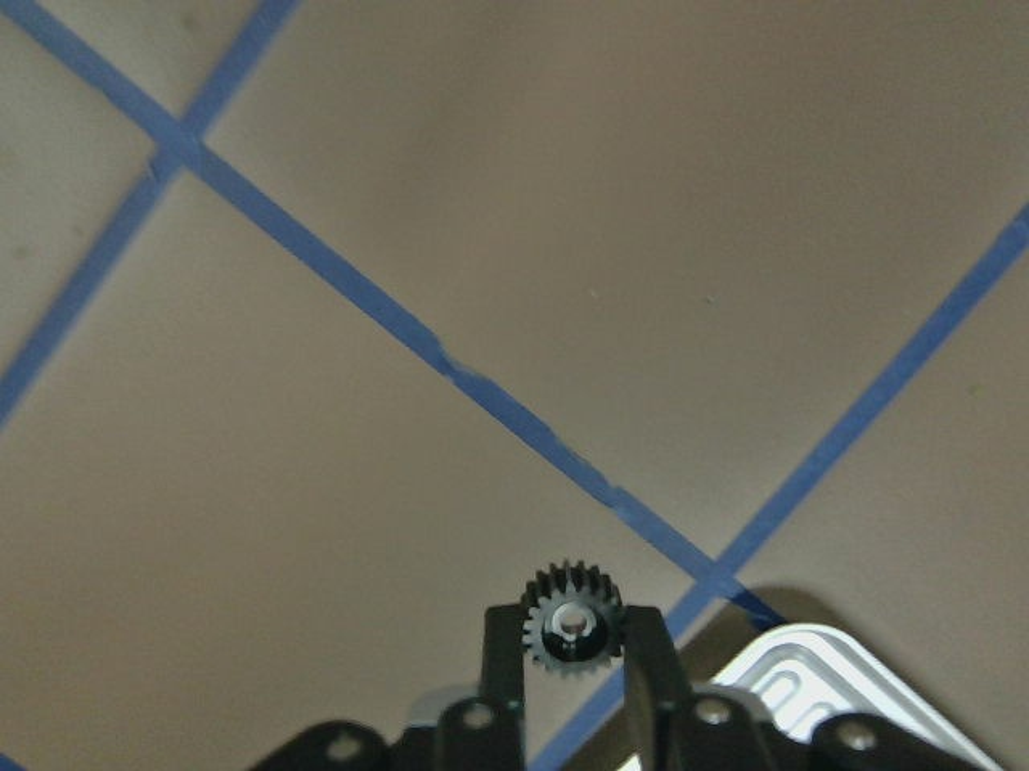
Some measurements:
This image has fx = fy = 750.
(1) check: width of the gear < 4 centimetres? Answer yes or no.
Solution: Yes.
